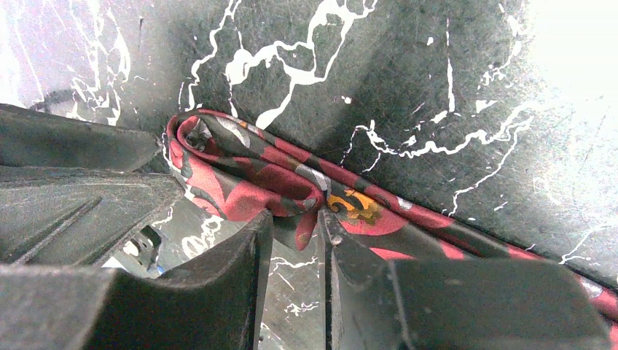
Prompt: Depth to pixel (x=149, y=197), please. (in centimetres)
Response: 14.6 centimetres

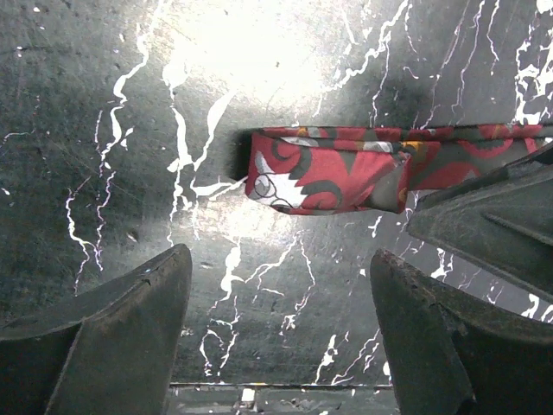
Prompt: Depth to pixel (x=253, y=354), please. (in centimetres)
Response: 25.4 centimetres

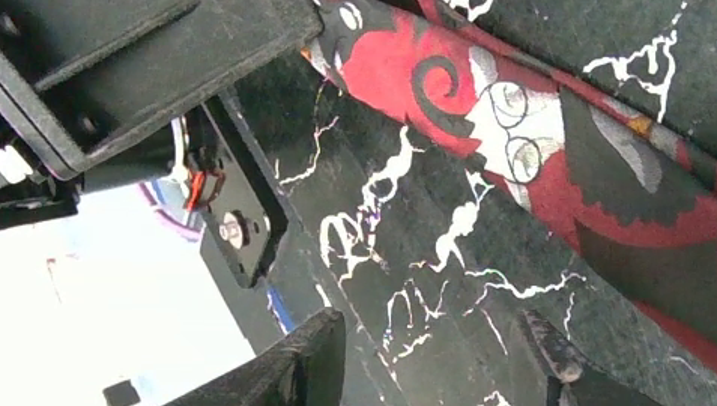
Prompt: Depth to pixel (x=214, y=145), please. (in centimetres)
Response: 35.2 centimetres

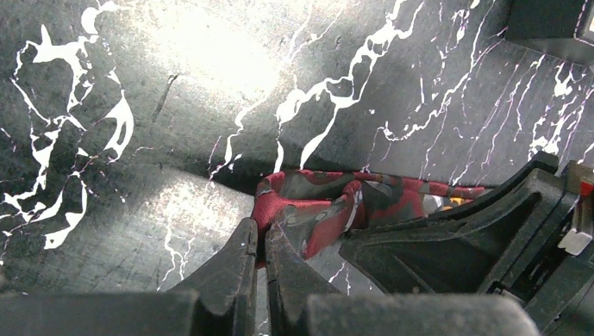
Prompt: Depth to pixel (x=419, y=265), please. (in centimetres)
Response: 20.3 centimetres

